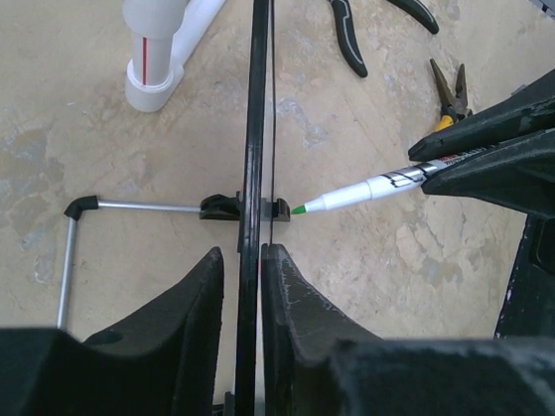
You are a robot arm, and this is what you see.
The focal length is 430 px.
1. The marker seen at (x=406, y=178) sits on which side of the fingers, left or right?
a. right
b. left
a
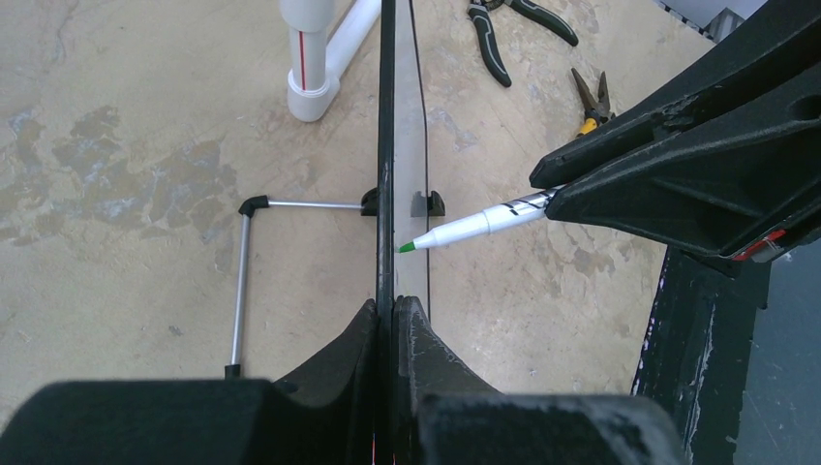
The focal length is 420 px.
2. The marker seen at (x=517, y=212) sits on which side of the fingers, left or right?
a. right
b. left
a
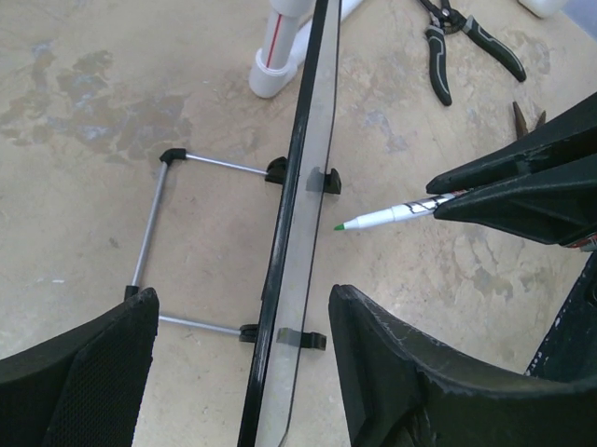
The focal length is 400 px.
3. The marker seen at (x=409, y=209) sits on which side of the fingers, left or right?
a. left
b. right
b
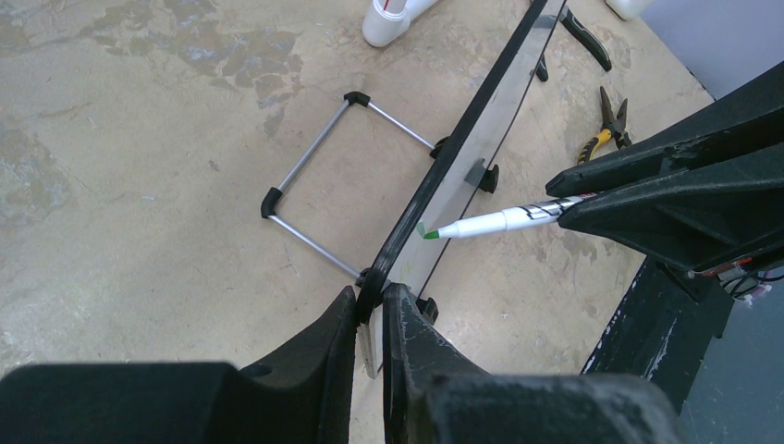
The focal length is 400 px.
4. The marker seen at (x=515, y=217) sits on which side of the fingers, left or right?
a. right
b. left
a
